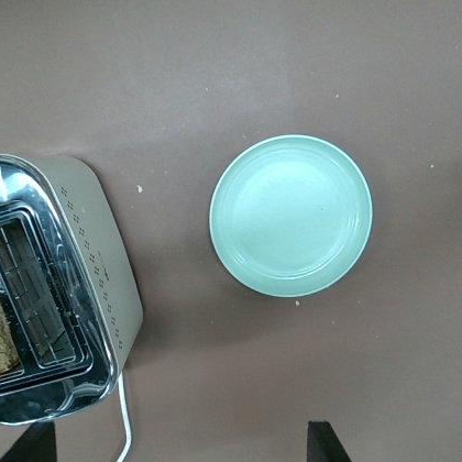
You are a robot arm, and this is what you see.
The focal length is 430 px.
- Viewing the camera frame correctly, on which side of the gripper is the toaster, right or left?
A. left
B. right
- A
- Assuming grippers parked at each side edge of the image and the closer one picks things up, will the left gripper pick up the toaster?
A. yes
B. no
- A
